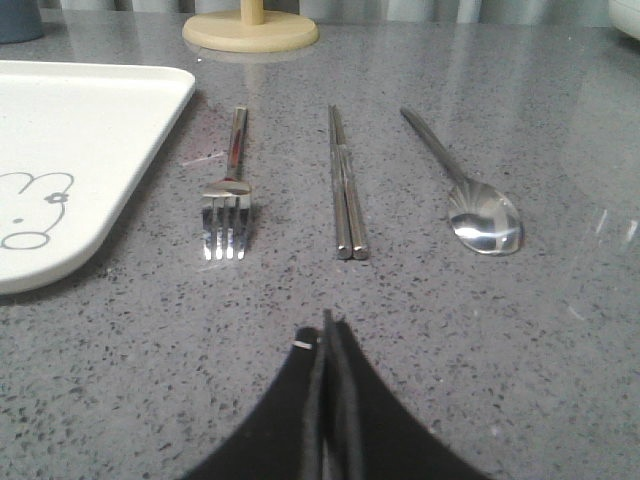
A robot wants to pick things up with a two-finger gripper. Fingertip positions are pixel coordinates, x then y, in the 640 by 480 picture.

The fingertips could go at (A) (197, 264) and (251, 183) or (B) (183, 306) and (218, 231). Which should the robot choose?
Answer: A

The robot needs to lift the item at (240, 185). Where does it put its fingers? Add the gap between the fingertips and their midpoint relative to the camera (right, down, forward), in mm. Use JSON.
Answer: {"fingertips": [[182, 217], [274, 219]], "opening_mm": 44, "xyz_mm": [-43, -5, 241]}

